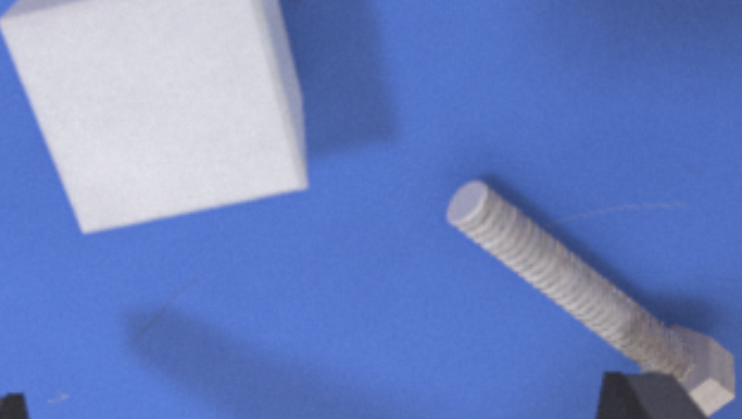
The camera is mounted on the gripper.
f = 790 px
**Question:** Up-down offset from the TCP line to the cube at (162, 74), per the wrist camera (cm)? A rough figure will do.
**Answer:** up 5

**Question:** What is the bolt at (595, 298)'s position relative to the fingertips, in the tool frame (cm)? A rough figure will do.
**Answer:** right 4 / up 0 / forward 2

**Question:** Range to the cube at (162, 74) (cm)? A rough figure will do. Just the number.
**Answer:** 9

